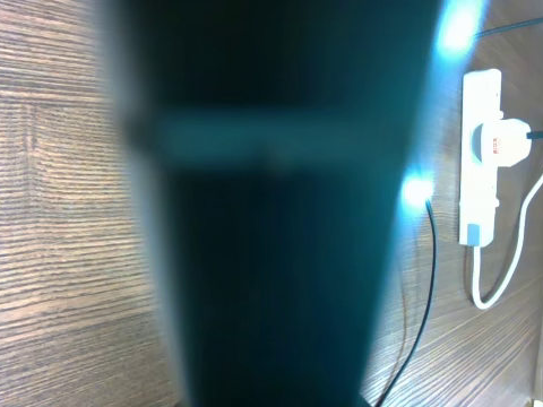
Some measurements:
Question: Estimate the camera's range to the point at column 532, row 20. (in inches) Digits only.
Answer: 20.5

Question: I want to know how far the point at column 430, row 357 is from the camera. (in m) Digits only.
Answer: 0.428

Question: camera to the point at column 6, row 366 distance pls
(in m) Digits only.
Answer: 0.159

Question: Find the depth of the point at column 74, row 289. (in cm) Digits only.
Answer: 17.3

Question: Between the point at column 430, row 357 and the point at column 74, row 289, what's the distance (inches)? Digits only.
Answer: 15.9

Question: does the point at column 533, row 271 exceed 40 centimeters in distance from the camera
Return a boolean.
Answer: True

